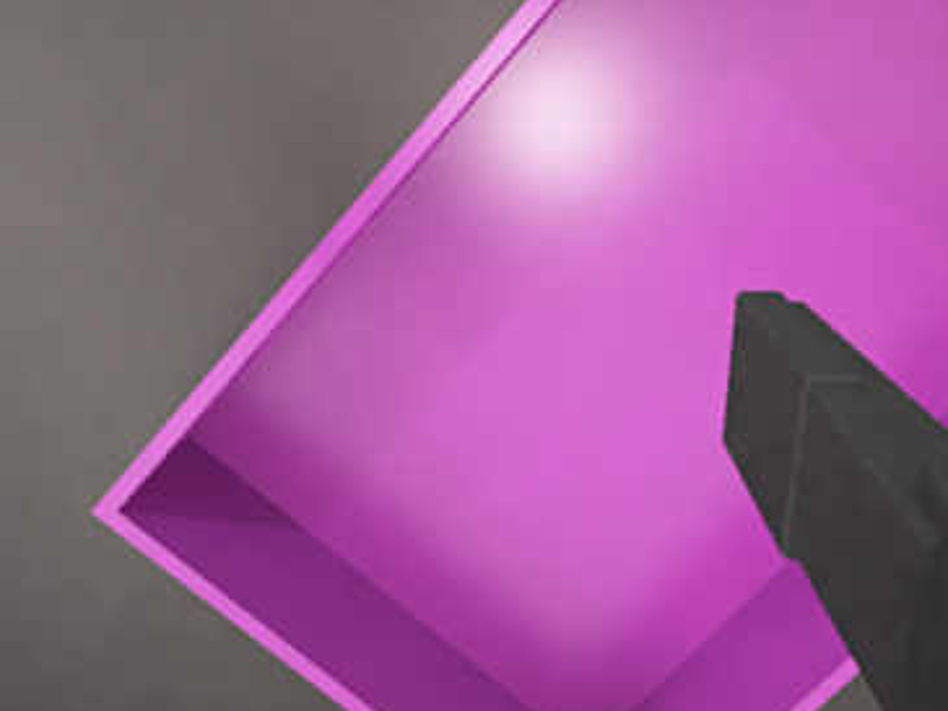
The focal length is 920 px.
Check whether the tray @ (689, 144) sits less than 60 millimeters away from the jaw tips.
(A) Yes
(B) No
B
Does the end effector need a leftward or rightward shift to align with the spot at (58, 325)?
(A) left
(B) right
A
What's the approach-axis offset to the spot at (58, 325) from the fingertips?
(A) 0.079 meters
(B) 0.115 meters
A
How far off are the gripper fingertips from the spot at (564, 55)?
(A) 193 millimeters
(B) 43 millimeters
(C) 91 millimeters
C
